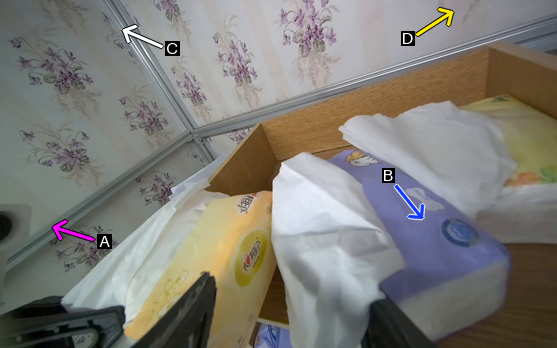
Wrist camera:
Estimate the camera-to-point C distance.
578 mm.
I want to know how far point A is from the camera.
468 mm.
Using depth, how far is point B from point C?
829 mm.
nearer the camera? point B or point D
Point B.
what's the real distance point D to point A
881 mm.
